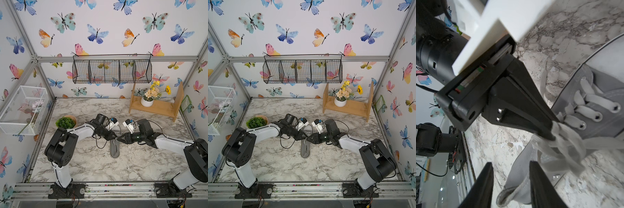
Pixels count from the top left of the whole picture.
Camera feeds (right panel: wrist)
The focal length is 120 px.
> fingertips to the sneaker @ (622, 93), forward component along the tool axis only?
3.8 centimetres along the approach axis.
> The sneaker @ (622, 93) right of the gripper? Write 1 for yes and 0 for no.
1
